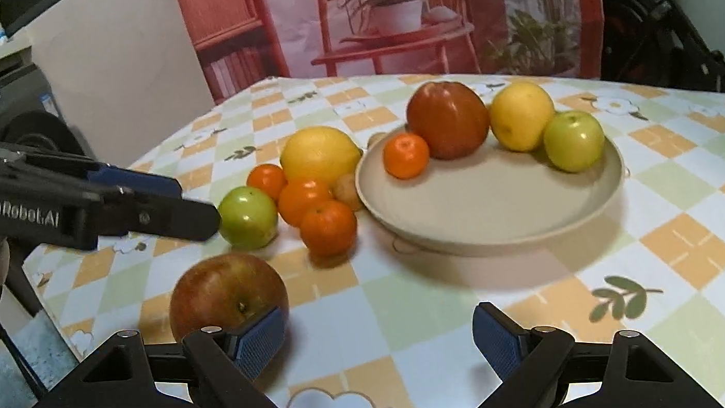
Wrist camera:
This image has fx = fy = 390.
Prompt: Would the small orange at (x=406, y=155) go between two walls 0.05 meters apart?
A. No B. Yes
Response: B

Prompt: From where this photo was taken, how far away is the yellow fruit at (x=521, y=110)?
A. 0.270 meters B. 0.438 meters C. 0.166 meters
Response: A

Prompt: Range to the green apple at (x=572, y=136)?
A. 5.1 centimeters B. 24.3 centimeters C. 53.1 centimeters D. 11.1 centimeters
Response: B

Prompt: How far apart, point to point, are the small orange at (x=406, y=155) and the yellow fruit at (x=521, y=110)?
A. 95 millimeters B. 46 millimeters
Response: A

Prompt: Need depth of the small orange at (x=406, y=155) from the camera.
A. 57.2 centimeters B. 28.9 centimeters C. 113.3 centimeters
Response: B

